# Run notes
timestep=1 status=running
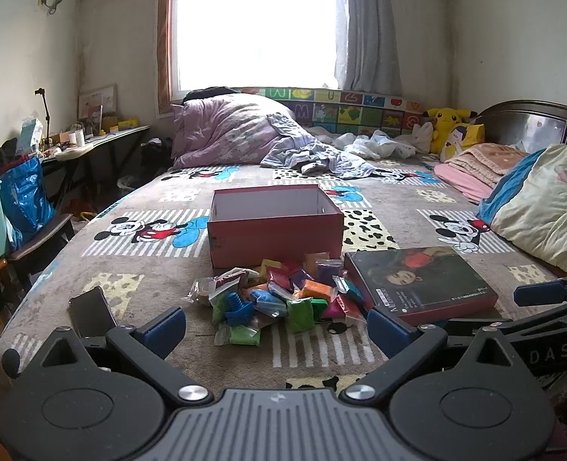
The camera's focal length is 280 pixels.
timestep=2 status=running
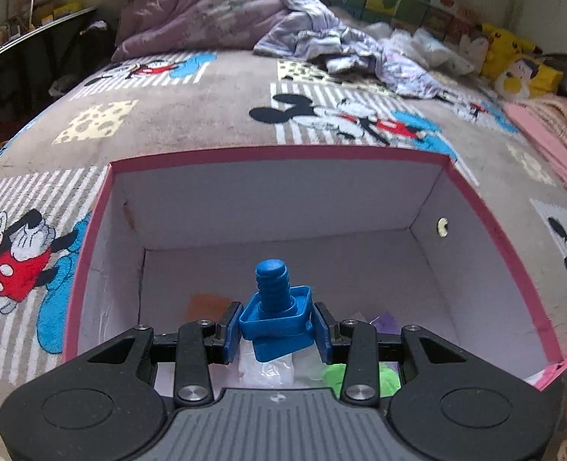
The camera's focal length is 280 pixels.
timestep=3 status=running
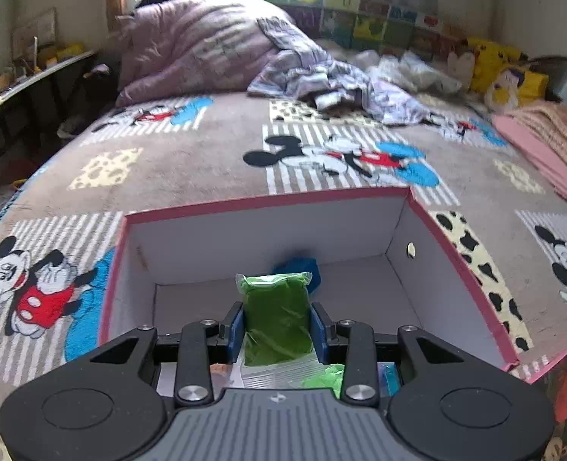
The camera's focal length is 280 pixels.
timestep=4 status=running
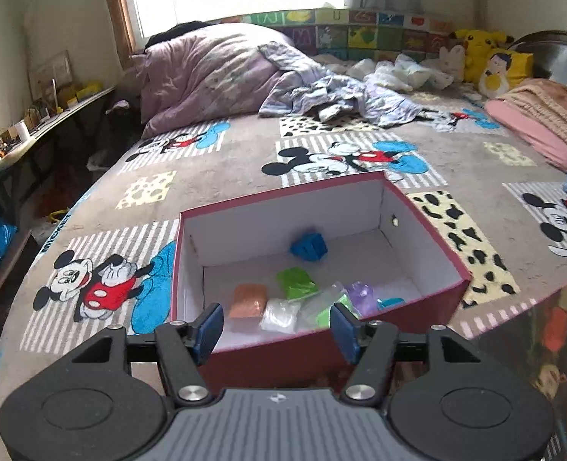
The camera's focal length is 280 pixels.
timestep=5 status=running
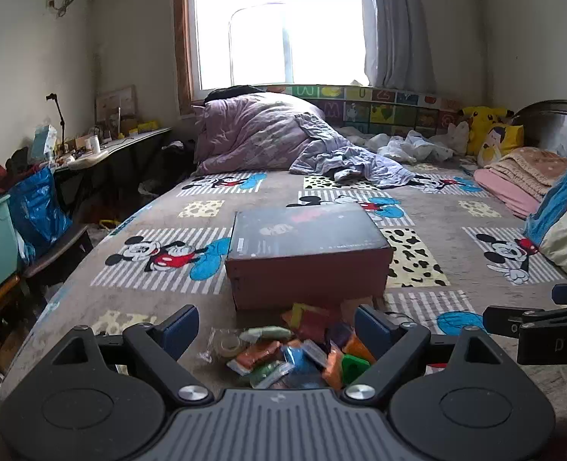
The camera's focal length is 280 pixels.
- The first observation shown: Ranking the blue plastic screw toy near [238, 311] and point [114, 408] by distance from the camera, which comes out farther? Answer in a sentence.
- It would be the blue plastic screw toy near [238, 311].
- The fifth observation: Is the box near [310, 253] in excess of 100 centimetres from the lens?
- no
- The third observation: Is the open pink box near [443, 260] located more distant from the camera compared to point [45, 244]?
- no
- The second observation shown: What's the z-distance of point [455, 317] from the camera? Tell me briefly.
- Looks like 22.0 centimetres.
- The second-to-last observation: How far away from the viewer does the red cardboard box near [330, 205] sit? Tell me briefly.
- 38.0 centimetres from the camera.
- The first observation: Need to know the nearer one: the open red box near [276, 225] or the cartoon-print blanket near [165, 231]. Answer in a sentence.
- I'd say the open red box.
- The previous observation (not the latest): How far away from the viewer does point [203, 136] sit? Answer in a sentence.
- It's roughly 84.8 centimetres from the lens.
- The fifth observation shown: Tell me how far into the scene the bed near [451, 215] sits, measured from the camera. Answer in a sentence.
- I'd estimate 80.7 centimetres.
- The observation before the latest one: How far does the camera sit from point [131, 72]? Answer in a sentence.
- Point [131, 72] sits about 128.9 centimetres away.
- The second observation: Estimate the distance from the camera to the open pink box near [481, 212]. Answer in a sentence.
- It's roughly 18.7 centimetres from the lens.
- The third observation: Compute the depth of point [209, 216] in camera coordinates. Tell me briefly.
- Somewhere near 24.3 centimetres.
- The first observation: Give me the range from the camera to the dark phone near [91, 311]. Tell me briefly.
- Estimated at 41.4 centimetres.
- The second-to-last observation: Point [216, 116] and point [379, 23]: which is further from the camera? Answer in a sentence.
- Point [379, 23] is further away.
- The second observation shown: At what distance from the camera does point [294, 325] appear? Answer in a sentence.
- The depth is 11.7 centimetres.
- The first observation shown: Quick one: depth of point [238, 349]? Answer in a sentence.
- The camera is 38.8 centimetres from point [238, 349].
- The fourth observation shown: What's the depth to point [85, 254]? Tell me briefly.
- Estimated at 46.5 centimetres.
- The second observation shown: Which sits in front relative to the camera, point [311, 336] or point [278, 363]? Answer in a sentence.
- Point [311, 336] is closer to the camera.
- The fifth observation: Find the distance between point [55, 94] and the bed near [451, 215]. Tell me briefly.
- 200.3 centimetres or so.
